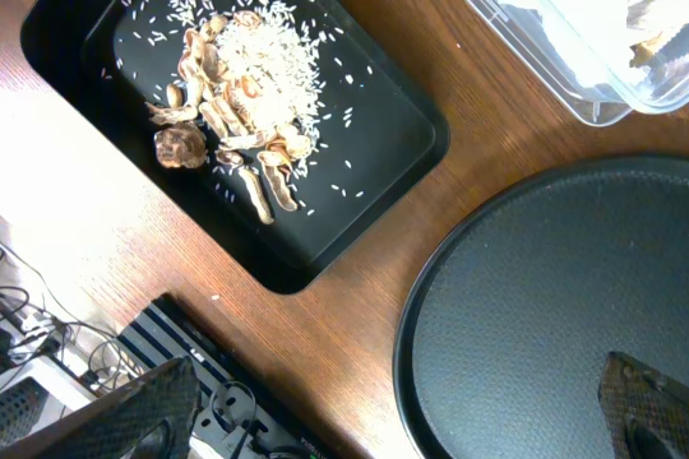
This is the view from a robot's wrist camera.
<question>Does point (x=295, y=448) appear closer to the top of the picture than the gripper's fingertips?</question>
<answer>no</answer>
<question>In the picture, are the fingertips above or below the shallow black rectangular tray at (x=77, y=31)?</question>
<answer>below</answer>
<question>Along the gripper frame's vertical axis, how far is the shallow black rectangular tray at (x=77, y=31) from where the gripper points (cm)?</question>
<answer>up: 7.1</answer>
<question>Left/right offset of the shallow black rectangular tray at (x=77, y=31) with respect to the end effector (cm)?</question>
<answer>left: 25.1</answer>
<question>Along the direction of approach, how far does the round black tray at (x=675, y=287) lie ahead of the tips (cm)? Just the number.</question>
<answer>21.0</answer>
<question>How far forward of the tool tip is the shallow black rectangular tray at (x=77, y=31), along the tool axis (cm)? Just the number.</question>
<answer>27.9</answer>
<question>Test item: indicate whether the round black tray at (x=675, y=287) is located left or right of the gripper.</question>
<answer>right</answer>
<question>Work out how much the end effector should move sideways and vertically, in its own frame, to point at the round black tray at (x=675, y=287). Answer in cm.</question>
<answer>right: 22.1, down: 11.7</answer>
